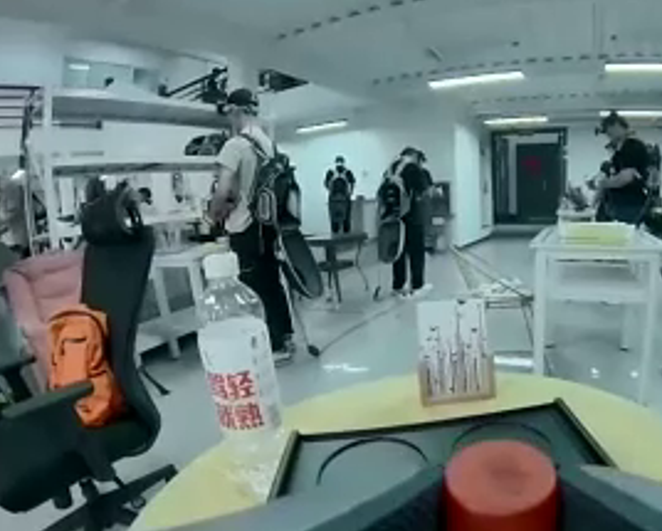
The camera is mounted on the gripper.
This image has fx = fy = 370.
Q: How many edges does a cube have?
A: Twelve edges
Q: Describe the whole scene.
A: A round yellowish table in the foreground holds a clear plastic bottle with red writing on its label, a dark tray and a small patterned upright item. Behind it, several people wearing backpacks and headgear stand around a bright room with tables and shelves. An orange backpack rests on a black office chair to the left.
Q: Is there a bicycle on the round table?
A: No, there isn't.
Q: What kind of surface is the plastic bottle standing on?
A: A round, yellowish tabletop
Q: Say how much deeper the point at column 218, row 144 sits than the box @ column 426, row 443. Reply in plain English.
A: Looks like 10.3 ft.
